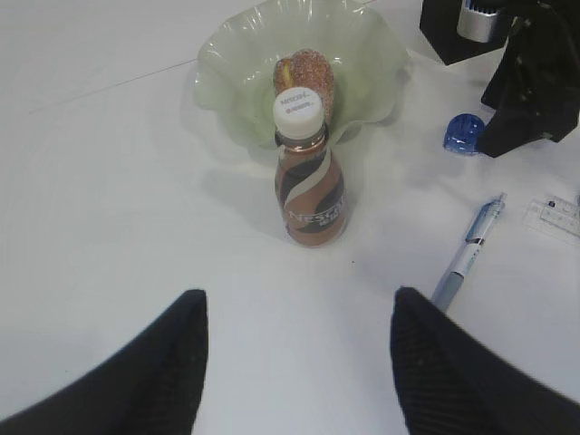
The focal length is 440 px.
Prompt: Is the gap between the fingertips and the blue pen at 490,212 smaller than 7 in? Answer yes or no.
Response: No

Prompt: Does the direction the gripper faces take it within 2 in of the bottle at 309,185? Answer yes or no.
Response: Yes

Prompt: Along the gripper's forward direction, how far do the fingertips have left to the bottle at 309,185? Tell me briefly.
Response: Something like 8.1 in.

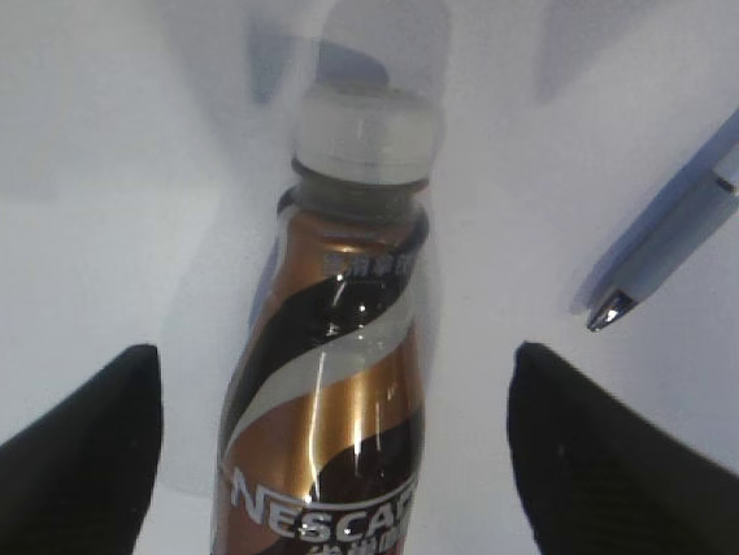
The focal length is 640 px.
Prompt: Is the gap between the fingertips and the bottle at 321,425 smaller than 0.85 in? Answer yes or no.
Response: No

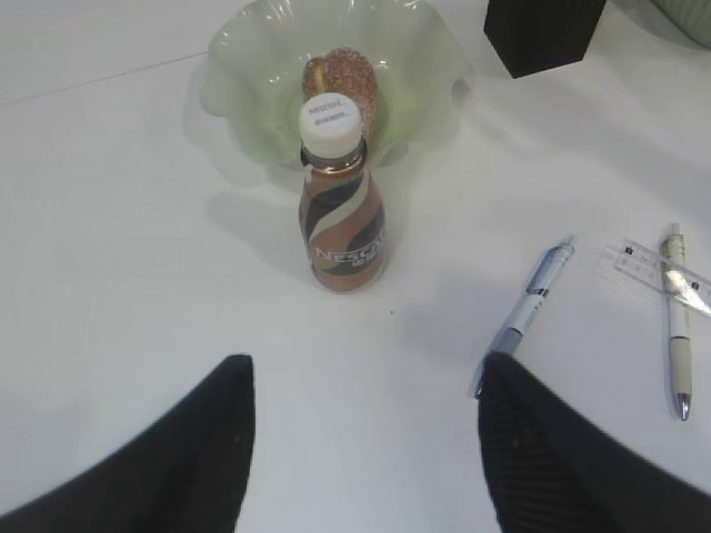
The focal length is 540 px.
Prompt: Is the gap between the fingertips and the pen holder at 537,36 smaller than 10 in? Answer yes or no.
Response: No

